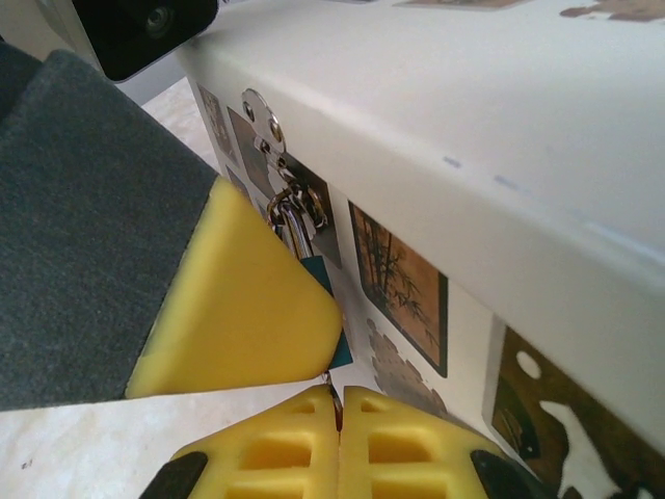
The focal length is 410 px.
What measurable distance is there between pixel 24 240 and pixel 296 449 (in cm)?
5.3

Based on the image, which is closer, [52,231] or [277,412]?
[52,231]

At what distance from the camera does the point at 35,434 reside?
20.0 centimetres

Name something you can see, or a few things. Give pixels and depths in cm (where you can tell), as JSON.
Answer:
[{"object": "key", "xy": [335, 399], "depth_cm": 8.2}, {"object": "padlock", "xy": [317, 271]}]

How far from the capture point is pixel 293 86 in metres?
0.08

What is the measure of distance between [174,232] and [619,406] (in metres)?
0.06

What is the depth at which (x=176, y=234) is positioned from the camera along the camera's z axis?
0.202 ft

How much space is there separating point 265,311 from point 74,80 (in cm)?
4.6

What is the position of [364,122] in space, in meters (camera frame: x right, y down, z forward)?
(0.004, -0.018, 0.056)

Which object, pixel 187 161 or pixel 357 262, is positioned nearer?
pixel 187 161

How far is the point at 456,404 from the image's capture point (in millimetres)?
73

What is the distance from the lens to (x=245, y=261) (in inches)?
2.60

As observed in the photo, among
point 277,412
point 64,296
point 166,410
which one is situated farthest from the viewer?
point 166,410

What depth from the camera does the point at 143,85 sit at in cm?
56.9

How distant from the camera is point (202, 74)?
0.13 metres

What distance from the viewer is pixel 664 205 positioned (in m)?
0.03

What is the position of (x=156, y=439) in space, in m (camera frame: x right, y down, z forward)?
(-0.076, 0.080, 0.174)
